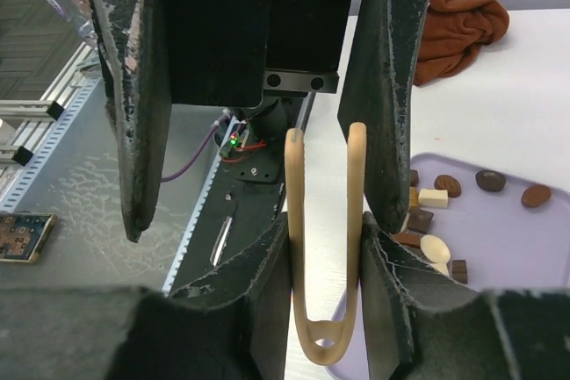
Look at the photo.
If the gripper sweeps from the far right of the camera view to the far left, does it pass the round mid-brown chocolate at pixel (447, 183) after or before passing its current position? Before.
Relative to the round mid-brown chocolate at pixel (447, 183), is a rightward gripper move in the camera view a move toward or away from it? Toward.
Want the lavender tray at pixel (514, 240) closer to the image centre? Push it from which side, left or right? Right.
Rotate the picture 90 degrees anticlockwise: which edge, top or bottom, is the lavender tray at pixel (514, 240) now closer to? Top.
